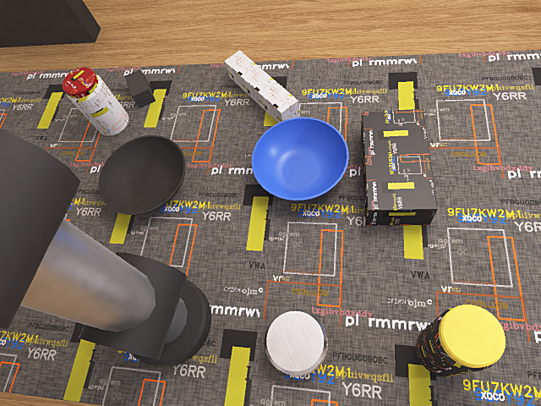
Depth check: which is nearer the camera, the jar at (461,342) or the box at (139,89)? the jar
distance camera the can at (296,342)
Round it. 53 centimeters
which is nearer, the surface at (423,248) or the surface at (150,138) the surface at (423,248)
